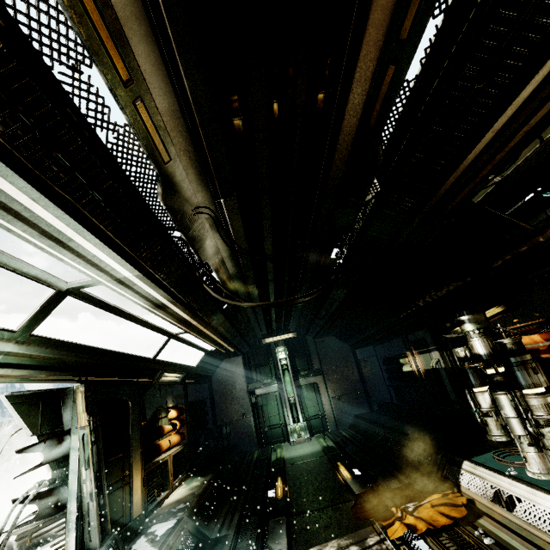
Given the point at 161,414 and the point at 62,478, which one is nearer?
the point at 62,478

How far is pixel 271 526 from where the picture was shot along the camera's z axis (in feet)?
16.9

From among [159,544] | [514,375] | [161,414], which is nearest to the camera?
[514,375]

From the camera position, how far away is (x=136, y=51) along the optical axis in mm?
1872

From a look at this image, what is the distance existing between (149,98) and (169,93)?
164mm

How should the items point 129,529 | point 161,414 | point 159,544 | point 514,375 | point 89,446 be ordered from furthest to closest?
point 161,414, point 129,529, point 159,544, point 89,446, point 514,375

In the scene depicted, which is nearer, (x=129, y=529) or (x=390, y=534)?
(x=390, y=534)

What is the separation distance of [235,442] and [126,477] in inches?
304

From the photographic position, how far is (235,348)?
35.6ft

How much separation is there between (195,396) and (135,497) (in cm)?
530

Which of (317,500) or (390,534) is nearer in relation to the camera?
(390,534)

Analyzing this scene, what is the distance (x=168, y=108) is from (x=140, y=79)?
0.94 feet

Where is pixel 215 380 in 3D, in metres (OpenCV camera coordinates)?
(-2.82, 4.97, 12.99)

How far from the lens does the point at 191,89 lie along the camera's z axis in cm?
241

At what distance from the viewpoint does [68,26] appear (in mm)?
1601

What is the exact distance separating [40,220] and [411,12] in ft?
10.5

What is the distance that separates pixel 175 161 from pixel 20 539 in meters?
5.38

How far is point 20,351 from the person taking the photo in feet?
10.7

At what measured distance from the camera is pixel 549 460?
12.9ft

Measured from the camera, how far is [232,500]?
694cm

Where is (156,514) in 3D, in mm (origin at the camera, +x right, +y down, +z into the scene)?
(-2519, 5103, 5863)

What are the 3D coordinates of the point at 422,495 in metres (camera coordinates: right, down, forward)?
(2.64, 3.95, 4.92)

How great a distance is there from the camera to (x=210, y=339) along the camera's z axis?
825cm
